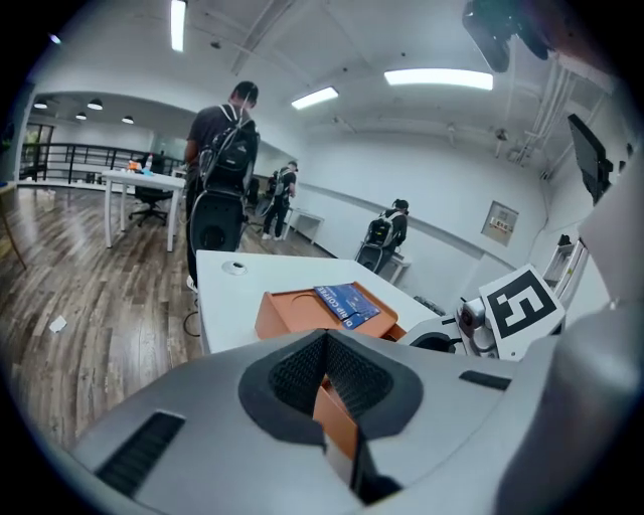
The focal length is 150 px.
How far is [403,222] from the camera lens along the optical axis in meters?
1.979

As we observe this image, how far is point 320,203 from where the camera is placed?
395.8cm

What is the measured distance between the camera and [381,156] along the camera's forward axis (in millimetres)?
2776

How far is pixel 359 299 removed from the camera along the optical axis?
1.011 feet

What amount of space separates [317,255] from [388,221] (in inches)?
68.25

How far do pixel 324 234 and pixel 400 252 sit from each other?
1.911 metres

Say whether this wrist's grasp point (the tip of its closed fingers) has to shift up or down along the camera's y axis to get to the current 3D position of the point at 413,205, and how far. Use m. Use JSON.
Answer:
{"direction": "up", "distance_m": 0.919}

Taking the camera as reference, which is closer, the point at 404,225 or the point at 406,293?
the point at 404,225

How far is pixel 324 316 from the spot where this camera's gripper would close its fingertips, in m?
0.123

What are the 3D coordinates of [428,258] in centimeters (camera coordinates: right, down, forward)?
(174.4, 6.3, 229.6)

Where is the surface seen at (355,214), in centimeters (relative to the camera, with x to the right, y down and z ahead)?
(67.3, -87.2, 325.7)

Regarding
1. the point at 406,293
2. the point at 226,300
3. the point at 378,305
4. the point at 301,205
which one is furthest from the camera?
the point at 301,205

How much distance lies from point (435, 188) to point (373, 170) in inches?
51.66

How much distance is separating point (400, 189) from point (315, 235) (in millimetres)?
2343

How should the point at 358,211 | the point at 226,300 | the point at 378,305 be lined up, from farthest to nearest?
the point at 358,211 → the point at 378,305 → the point at 226,300

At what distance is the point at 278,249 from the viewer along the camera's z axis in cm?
266.8

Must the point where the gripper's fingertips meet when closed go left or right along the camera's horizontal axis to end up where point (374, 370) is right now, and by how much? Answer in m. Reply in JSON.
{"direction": "right", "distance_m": 0.018}

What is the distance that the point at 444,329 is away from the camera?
14.0 cm

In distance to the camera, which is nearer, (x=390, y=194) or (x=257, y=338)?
(x=257, y=338)

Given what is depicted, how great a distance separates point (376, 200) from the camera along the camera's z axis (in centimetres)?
289.1

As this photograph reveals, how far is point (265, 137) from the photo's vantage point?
334.2 cm

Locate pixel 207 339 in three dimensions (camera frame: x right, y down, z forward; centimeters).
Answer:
(-17.5, 12.8, 17.7)

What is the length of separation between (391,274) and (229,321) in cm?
265.3

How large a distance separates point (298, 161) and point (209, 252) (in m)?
4.983

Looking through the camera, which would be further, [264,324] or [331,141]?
[331,141]

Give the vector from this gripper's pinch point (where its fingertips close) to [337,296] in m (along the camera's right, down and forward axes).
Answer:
(0.015, 0.024, 0.163)

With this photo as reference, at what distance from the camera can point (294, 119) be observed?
137.06 inches
